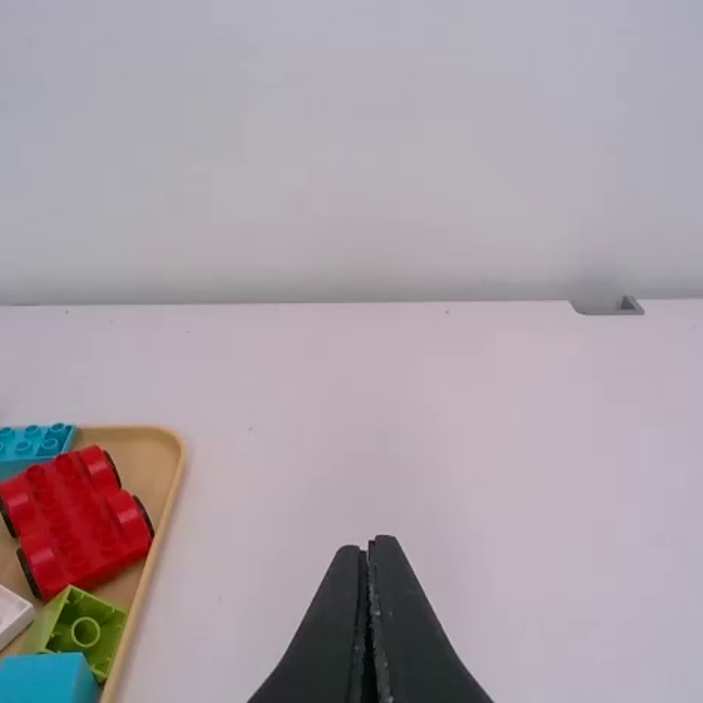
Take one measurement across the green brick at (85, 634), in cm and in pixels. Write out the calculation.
Real size: about 3.9 cm
Opposite edges: (40, 613), (116, 649)
Apparent size = sqrt((116 - 40)^2 + (649 - 613)^2) = 84 px
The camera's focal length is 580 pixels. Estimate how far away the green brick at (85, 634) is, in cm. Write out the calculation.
Distance = focal length * real size / apparent size = 580 * 3.9 / 84 = 26.9 cm
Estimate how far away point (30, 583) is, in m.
0.286
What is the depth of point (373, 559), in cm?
8.4
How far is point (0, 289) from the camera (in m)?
0.567
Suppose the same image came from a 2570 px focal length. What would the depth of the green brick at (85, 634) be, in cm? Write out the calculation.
Distance = focal length * real size / apparent size = 2570 * 3.9 / 84 = 119.3 cm
